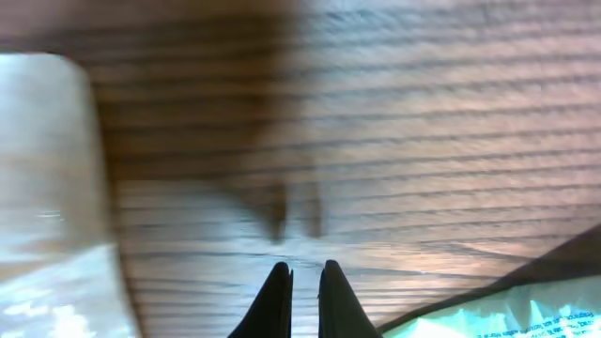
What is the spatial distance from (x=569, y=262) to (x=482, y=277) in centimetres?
3.8

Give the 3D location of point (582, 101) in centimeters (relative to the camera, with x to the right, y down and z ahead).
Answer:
(8.8, -2.1, 9.5)

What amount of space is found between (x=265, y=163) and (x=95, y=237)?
0.195ft

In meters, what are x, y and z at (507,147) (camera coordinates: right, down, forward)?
(0.067, -0.007, 0.099)

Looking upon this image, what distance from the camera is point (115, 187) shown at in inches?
3.53

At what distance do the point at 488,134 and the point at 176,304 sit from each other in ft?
0.404

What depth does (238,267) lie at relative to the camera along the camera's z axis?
0.353 feet

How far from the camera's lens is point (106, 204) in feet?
0.301

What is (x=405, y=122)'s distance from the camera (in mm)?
91

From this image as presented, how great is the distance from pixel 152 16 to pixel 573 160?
13.7cm

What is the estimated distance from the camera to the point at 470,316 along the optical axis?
0.127 m

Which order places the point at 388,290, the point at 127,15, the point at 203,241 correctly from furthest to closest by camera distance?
1. the point at 388,290
2. the point at 203,241
3. the point at 127,15

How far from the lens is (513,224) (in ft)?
0.374

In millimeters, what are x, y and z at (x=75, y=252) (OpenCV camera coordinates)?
(-73, 27, 97)

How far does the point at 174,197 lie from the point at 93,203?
0.078ft

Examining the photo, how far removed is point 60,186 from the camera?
8.7 cm

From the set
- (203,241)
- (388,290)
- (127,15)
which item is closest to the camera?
(127,15)

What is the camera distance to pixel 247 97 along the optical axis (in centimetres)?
8.3

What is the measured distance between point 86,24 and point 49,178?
4.5cm

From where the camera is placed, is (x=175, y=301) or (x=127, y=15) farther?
(x=175, y=301)

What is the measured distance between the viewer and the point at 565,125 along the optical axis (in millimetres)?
98

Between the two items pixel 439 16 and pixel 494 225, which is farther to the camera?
pixel 494 225

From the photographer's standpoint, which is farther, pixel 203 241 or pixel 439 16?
pixel 203 241
